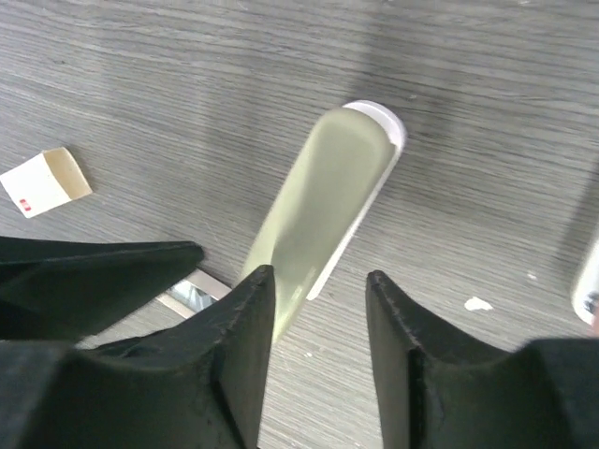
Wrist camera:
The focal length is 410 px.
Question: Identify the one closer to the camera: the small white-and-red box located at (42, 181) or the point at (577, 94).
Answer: the point at (577, 94)

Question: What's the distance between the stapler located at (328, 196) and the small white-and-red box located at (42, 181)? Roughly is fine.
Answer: 198 mm

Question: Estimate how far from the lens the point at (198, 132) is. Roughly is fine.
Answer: 205 mm

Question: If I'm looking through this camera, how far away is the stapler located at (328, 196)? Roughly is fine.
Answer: 139 mm

